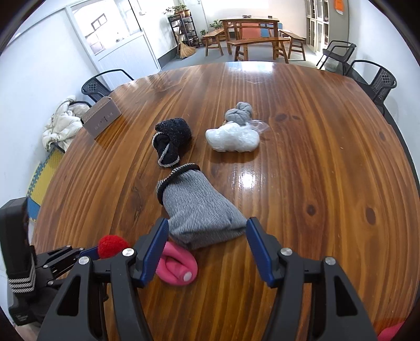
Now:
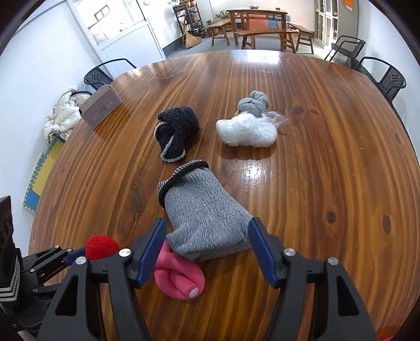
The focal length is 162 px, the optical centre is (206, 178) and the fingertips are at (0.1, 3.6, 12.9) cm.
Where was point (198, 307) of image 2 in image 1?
[193, 293]
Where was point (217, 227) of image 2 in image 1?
[207, 214]
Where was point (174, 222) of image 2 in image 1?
[171, 212]
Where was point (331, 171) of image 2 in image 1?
[311, 169]
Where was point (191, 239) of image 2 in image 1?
[186, 222]
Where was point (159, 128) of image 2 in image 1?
[156, 137]
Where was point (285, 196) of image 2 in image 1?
[267, 193]
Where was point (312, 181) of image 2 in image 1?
[292, 179]
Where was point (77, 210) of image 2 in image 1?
[80, 213]
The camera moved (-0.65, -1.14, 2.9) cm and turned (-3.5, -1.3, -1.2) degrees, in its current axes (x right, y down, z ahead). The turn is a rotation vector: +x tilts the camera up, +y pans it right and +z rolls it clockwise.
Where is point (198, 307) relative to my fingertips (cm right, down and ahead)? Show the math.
In image 1: (193, 293)
Lens distortion: too large to triangulate
Estimated depth ≈ 12.7 cm
Right of the camera ≈ -0.8 cm
Down from the camera ≈ 13.2 cm
From the fingertips = (right, down, depth) − fingertips = (-0.8, 13.2, 12.7) − (0.1, 3.6, 12.9) = (-0.9, 9.6, -0.2) cm
Between the fingers? no
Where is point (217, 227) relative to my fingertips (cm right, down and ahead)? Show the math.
In image 1: (207, 214)
Lens distortion: small
Corrected for the turn = (207, 214) rotated by (3.5, 1.3, 1.2) degrees = (210, 204)
Parallax in y = 204 − 227 = -23 px
Pixels from centre = 204 − 178 = 26 px
Depth = (focal length × move down − pixels from centre × move ahead) / parallax = (162 × (-1.14) − 26 × 2.9) / (-23) = (-184.68 − 75.4) / (-23) = -260.08 / (-23) = 11.3 cm
Right of the camera = (x − centre x) × depth / focal length = (217 − 206) × 11.3 / 162 = 0.8 cm
Down from the camera = (y − centre y) × depth / focal length = (227 − 178) × 11.3 / 162 = 3.4 cm
From the fingertips = (right, down, depth) − fingertips = (0.8, 3.4, 11.3) − (0.1, 3.6, 12.9) = (0.7, -0.2, -1.6) cm
Between the fingers? yes
